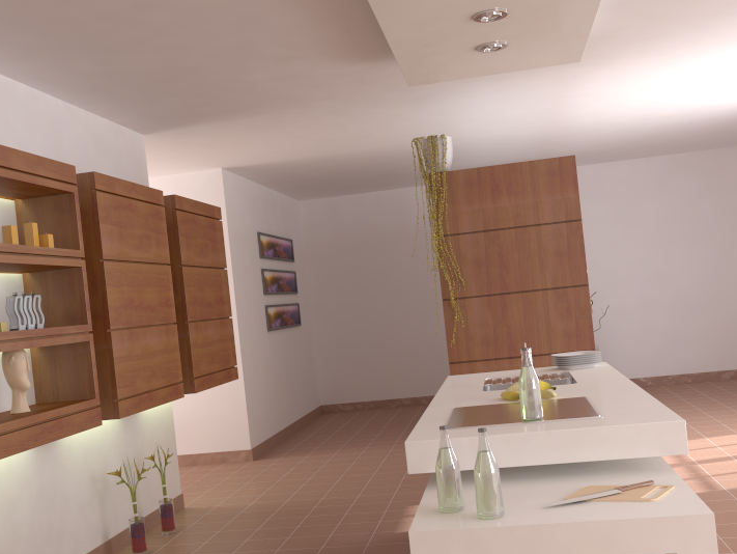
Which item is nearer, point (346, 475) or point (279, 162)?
point (346, 475)

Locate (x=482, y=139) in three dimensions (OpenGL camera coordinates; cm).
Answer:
(96, 115, -781)

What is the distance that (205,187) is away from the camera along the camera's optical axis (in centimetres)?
782

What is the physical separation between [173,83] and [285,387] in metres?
4.76

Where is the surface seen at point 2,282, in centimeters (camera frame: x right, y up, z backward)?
(-162, -3, -404)

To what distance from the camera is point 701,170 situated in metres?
10.1

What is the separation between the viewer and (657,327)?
33.3 ft

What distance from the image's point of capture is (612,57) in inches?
213

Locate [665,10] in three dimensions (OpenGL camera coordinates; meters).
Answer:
(1.45, 1.30, -4.58)

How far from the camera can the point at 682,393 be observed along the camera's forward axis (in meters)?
9.26

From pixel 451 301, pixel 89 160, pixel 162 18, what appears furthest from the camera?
pixel 451 301

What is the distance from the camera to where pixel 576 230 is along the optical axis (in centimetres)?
568

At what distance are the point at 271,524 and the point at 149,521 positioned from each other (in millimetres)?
761

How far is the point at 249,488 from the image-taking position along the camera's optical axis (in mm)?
6527

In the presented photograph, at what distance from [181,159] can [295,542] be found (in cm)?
345

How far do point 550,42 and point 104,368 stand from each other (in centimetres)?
263

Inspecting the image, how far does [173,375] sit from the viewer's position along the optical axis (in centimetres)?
514

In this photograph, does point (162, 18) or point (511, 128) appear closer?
point (162, 18)

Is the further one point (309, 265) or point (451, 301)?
point (309, 265)

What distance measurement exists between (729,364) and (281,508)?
6.23m

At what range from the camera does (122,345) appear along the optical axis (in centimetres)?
451

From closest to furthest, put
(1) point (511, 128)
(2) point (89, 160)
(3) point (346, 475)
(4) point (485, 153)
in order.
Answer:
(2) point (89, 160) → (3) point (346, 475) → (1) point (511, 128) → (4) point (485, 153)

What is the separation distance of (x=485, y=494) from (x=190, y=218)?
149 inches
